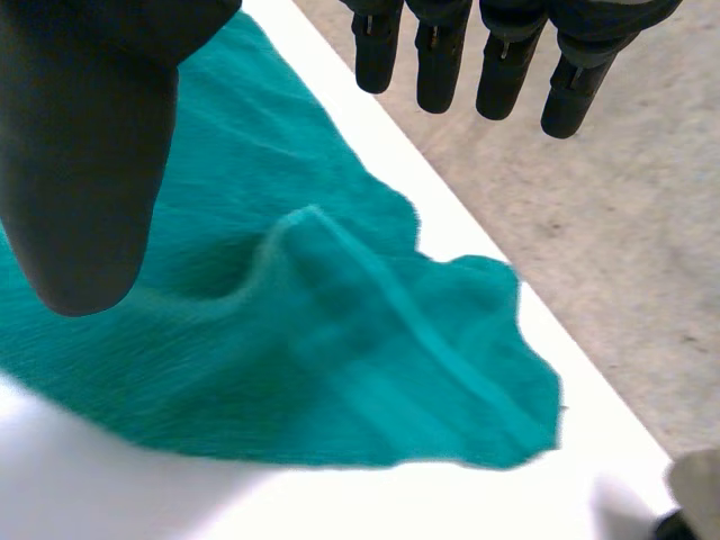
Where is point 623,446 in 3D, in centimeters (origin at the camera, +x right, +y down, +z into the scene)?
(28.0, 18.8, 45.9)

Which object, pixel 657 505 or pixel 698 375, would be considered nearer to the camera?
pixel 657 505

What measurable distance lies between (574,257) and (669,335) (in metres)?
0.14

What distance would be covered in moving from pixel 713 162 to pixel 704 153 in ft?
0.04

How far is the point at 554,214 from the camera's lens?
0.59 metres

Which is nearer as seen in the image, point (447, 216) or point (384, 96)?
point (447, 216)

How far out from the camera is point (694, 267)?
511 mm

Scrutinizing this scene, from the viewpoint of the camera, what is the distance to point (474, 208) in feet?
2.11

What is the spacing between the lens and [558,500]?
318mm

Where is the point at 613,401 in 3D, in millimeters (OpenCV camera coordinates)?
(315, 165, 537)

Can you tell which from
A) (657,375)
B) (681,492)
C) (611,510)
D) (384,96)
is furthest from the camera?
(384,96)

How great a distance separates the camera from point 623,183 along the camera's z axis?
539 millimetres

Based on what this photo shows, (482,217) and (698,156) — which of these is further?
(482,217)

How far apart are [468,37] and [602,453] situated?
0.54 metres

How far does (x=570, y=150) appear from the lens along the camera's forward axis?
1.856 ft

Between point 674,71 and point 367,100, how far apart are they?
1.263 feet

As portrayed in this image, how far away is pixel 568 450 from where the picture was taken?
0.37 m

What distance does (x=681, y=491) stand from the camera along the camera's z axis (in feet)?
0.88

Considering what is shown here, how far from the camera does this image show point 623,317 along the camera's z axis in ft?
1.83

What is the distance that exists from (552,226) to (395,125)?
274mm

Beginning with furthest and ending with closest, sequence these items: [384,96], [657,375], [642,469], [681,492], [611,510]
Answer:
[384,96] > [657,375] > [642,469] > [611,510] > [681,492]

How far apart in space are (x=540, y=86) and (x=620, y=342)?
347 millimetres

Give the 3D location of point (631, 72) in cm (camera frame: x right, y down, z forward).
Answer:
(32.6, -22.9, 51.8)
